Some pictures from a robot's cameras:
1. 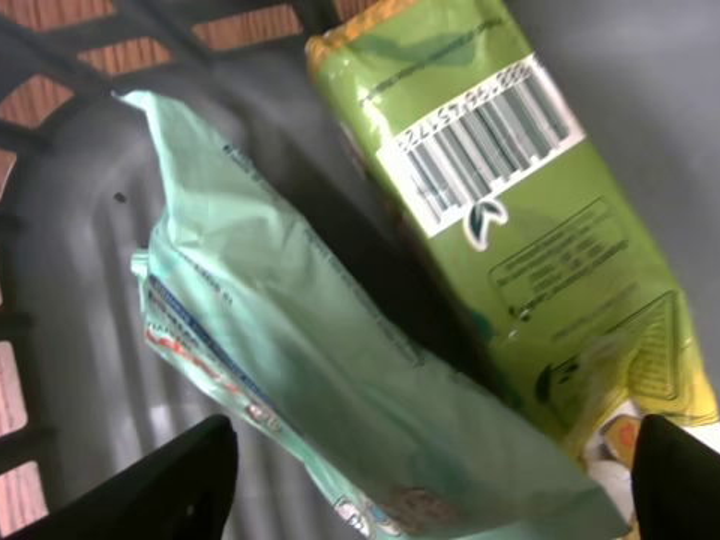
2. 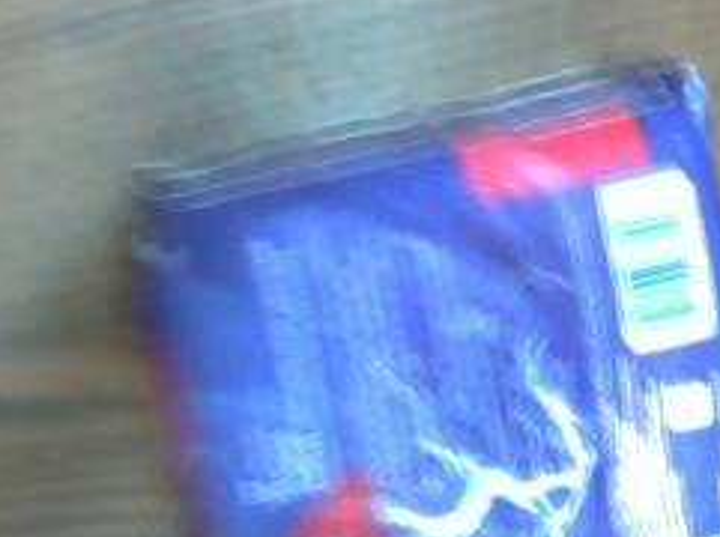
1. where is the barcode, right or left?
right
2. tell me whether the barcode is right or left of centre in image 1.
right
